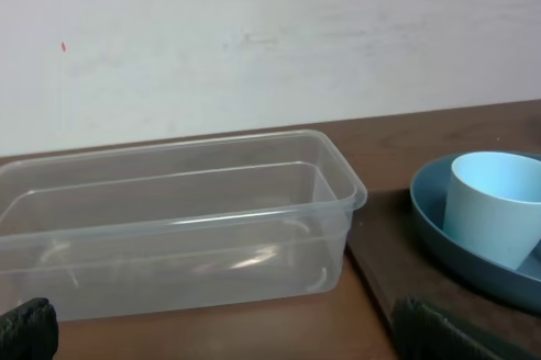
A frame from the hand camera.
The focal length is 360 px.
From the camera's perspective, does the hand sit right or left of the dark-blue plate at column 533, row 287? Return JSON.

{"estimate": "left"}

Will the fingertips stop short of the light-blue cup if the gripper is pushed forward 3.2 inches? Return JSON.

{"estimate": true}

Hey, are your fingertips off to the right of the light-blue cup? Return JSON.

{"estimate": false}

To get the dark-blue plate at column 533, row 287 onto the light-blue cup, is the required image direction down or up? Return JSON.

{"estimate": "up"}

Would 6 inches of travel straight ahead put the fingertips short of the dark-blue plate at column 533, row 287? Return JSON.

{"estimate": false}

